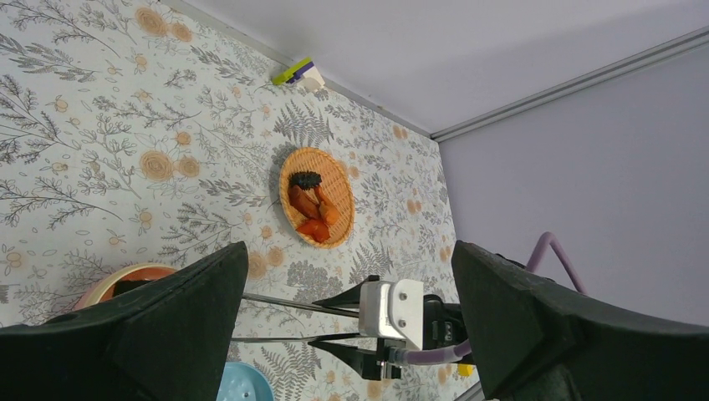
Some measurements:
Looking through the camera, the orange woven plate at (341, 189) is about 680 mm away.
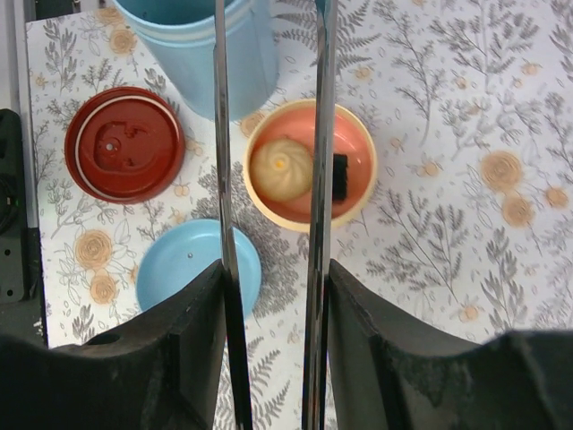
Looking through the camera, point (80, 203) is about 387 mm away.
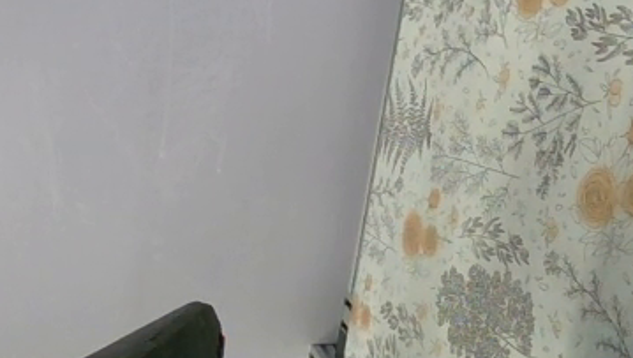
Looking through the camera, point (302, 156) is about 925 mm away.
